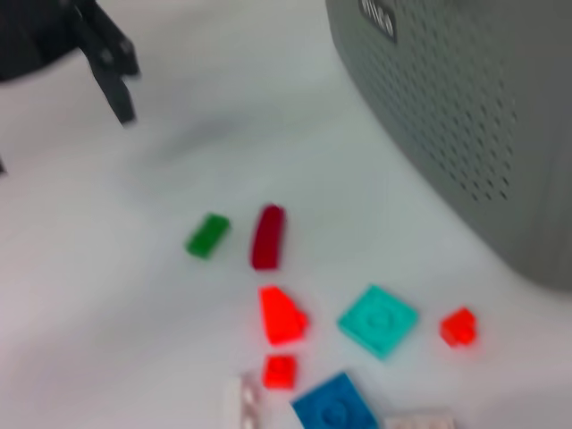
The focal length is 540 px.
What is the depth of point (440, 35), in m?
0.259
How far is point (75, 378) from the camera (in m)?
0.319
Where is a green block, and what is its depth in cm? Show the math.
Location: (207, 236)
Edge pixels: (193, 255), (222, 216)
Size in the image = √((222 - 193)² + (255 - 216)²) = 49 px
Actual size ≈ 3.3 cm
Distance = focal length · actual size / size in the image = 540 · 3.3 / 49 = 36.4 cm
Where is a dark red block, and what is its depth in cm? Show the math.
Location: (267, 236)
Edge pixels: (254, 236), (281, 239)
Size in the image = √((281 - 254)² + (239 - 236)²) = 27 px
Actual size ≈ 1.8 cm
Distance = focal length · actual size / size in the image = 540 · 1.8 / 27 = 36.0 cm
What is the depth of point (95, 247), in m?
0.389
